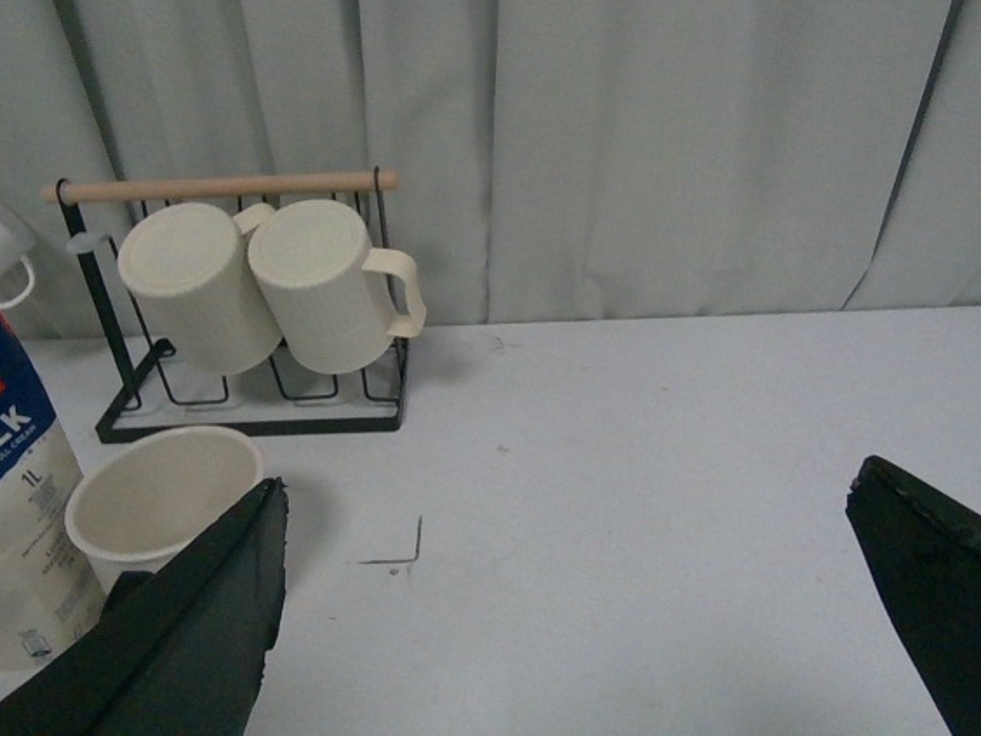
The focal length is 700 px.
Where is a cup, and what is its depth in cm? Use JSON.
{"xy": [145, 505], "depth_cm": 38.9}
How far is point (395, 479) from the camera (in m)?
0.477
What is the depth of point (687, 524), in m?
0.439
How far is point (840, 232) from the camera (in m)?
0.591
